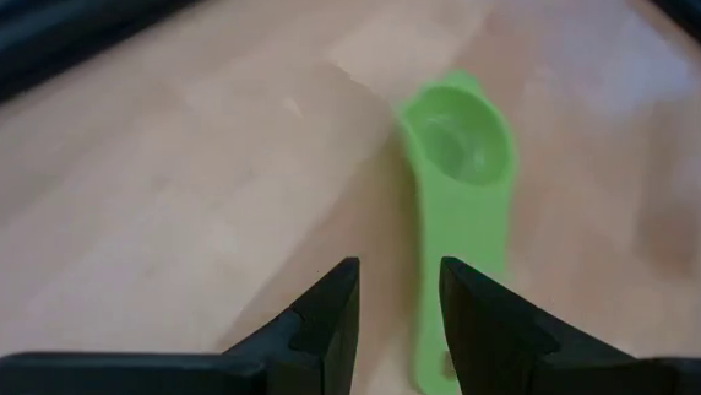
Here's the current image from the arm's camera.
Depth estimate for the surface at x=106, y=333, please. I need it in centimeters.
approx. 11.1 centimeters
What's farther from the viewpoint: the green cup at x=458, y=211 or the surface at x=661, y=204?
the surface at x=661, y=204
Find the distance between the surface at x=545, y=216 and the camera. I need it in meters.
approx. 0.198 meters
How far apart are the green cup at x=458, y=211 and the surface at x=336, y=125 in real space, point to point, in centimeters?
approx. 6.4 centimeters
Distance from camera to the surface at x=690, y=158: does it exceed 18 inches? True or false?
false
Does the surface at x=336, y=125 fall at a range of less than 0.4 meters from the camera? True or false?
true
